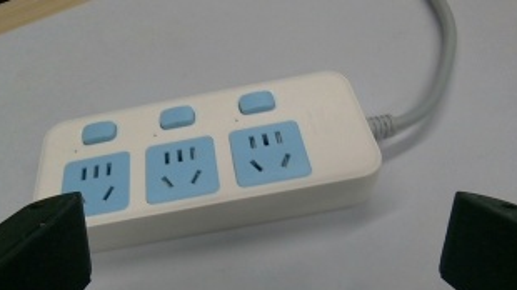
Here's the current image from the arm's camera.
The length of the power strip is what? Don't use digits.

Sixteen centimetres.

What's the range from the camera to the power strip? Don't use digits.

Seventeen centimetres.

